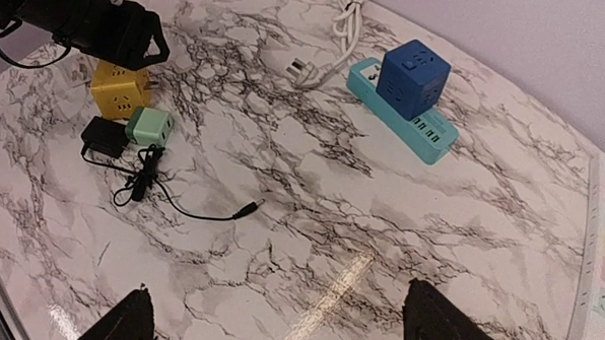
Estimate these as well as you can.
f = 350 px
[request] Estimate the distance from the fingertips to the small green cube socket at column 149, row 126. Answer in centimetres. A rough figure will do. Answer in a sentence.
[reply] The Euclidean distance from the gripper fingertips to the small green cube socket at column 149, row 126 is 32 cm.
[request] Along the approach direction, how far is the blue cube socket at column 414, row 78 past the fingertips? Answer in centimetres. A rough figure will do. Answer in a sentence.
[reply] The approach depth from the fingertips to the blue cube socket at column 414, row 78 is about 27 cm.
[request] Does the blue cube socket at column 414, row 78 lie left or right of the jaws? Answer in a sentence.
[reply] The lateral correction needed for the blue cube socket at column 414, row 78 is to the right.
[request] Would a move to the left bring the gripper in line with the teal power strip? (yes/no)
[reply] No
[request] My fingers vs the black adapter plug at column 104, row 138: how far apart, left to right? Answer in centimetres. A rough figure will do. Answer in a sentence.
[reply] With respect to the gripper tips, the lateral displacement of the black adapter plug at column 104, row 138 is 19 cm left.
[request] How far should I advance the hand so its fingertips are level with the black adapter plug at column 104, row 138? Answer in centimetres. A rough figure will do. Answer in a sentence.
[reply] For the fingertips to be even with the black adapter plug at column 104, row 138, the arm must advance 27 cm.
[request] Range to the teal power strip? Answer in centimetres. A rough figure will do. Answer in a sentence.
[reply] The photo places the teal power strip at a depth of 37 cm.
[request] What is the depth gap between the gripper fingertips and the white plug at column 304, row 70, along the approach direction only? Answer in centimetres. A rough figure will do. Answer in a sentence.
[reply] The forward offset of the white plug at column 304, row 70 from the gripper's fingertips along the approach axis is 36 cm.
